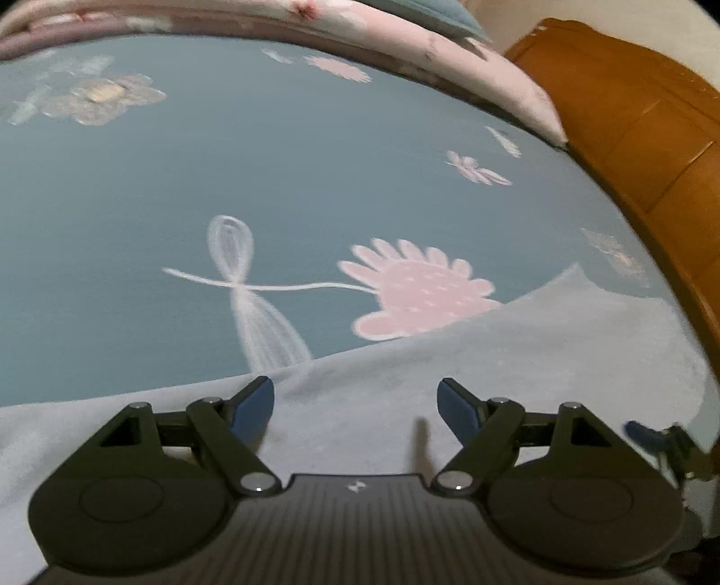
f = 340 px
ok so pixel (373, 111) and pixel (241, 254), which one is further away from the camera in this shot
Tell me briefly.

Probably pixel (373, 111).

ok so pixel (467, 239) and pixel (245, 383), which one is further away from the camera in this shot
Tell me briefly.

Probably pixel (467, 239).

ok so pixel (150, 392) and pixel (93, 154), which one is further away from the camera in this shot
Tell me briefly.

Probably pixel (93, 154).

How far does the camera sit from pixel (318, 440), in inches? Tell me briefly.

5.9 inches.

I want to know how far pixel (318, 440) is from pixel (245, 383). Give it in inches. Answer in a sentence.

My estimate is 1.8 inches.

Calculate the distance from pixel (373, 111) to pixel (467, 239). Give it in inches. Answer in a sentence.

That's roughly 11.2 inches.

